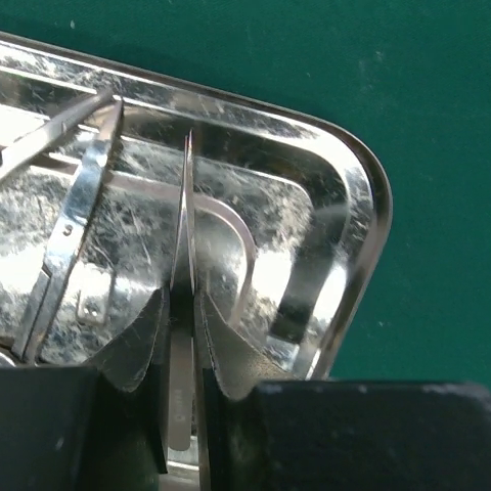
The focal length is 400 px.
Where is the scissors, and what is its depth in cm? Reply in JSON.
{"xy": [62, 248], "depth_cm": 15.1}
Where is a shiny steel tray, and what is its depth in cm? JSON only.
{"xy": [295, 199], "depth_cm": 14.5}
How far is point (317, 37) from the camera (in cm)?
13.0
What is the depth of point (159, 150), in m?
0.14
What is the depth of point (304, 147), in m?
0.14
